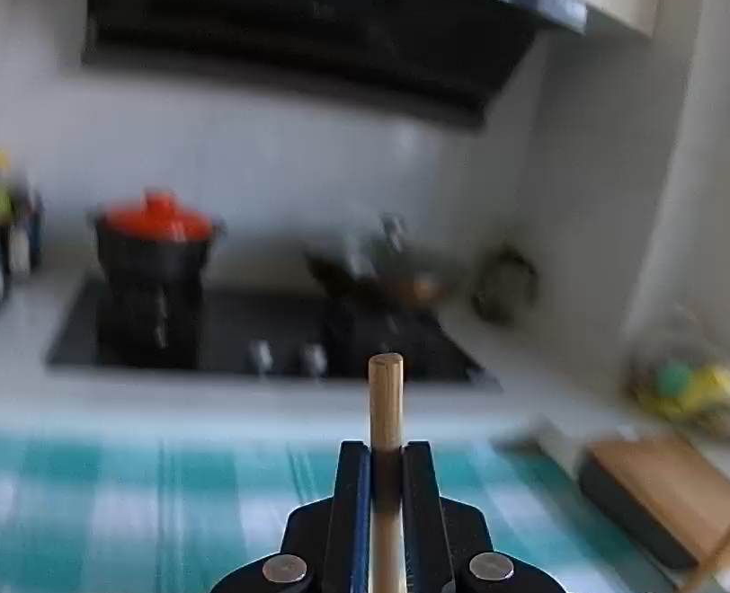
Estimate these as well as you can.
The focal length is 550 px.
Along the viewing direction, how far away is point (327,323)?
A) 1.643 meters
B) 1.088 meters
B
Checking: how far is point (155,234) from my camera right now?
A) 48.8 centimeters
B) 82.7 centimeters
B
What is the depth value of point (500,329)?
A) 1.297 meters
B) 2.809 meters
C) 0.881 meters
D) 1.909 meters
A
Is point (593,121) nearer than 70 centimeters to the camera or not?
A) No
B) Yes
A
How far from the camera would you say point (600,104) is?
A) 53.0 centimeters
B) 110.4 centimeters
B
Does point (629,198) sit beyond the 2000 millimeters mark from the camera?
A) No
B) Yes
A
